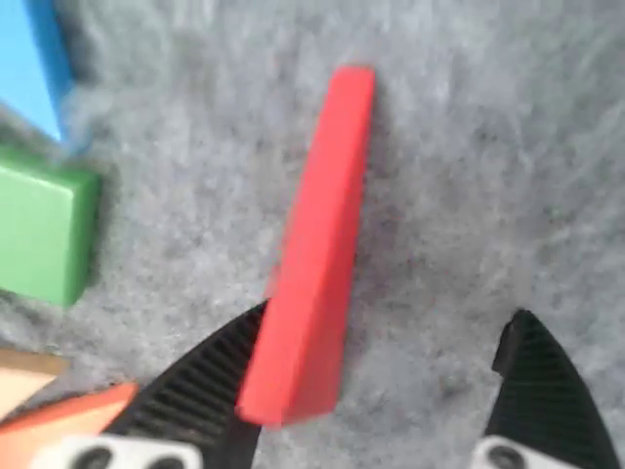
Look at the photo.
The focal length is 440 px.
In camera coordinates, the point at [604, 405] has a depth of 4.9 in.
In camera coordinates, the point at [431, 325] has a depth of 4.6 in.
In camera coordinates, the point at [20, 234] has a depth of 3.9 in.
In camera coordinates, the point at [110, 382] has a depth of 5.2 in.
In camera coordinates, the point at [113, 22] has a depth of 3.4 in.
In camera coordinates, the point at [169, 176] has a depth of 4.0 in.
